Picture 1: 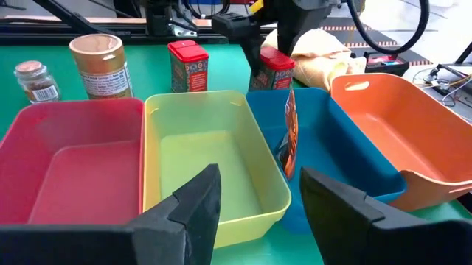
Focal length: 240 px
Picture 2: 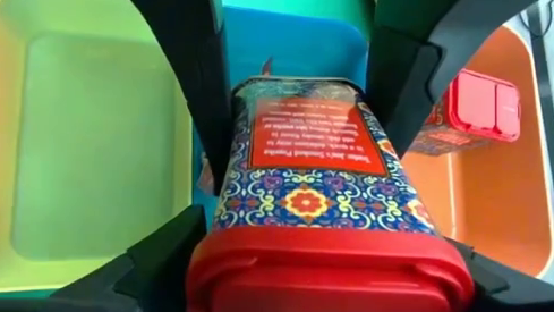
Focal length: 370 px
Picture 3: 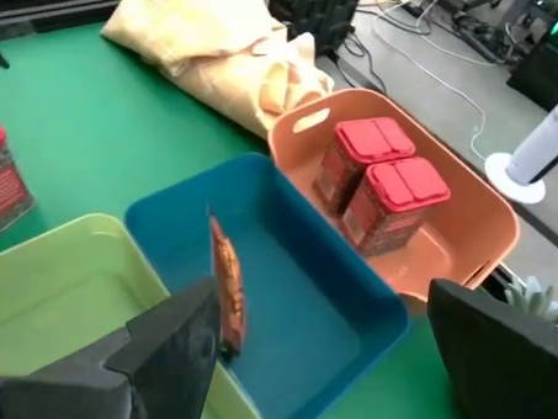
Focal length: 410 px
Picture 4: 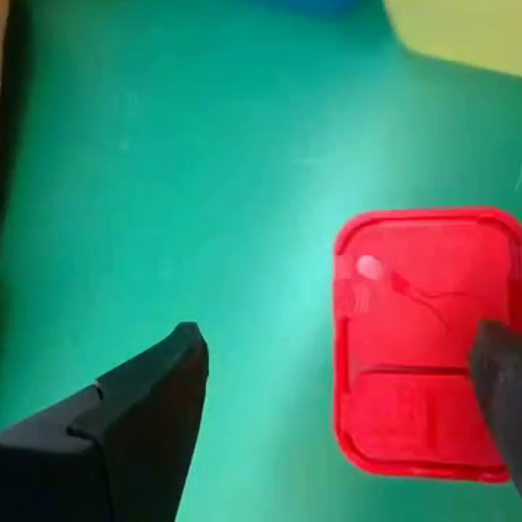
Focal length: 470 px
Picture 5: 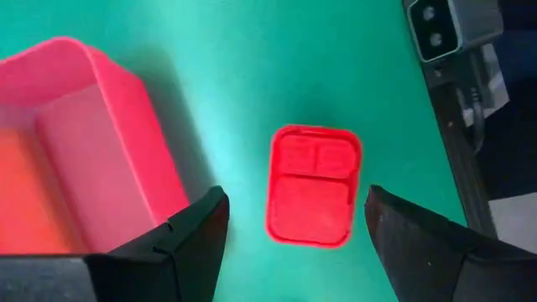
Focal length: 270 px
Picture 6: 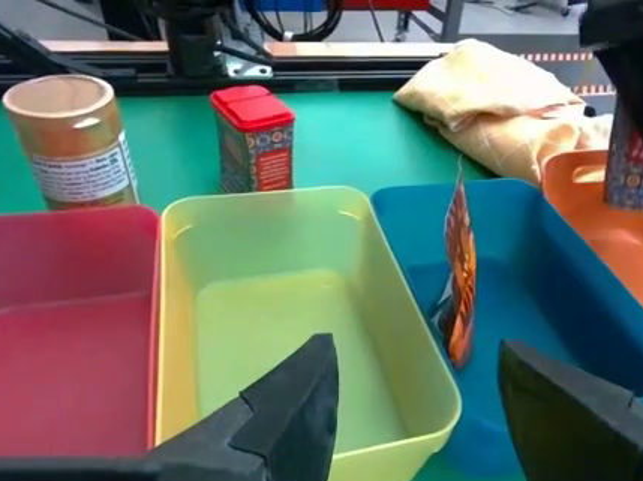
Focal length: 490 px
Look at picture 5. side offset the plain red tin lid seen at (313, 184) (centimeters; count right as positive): 1.2
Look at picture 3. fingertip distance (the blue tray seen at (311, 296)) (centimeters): 23.6
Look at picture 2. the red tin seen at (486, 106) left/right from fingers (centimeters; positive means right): 15.6
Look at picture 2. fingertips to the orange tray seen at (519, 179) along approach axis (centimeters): 18.6
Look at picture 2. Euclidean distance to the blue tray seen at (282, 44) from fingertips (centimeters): 21.0
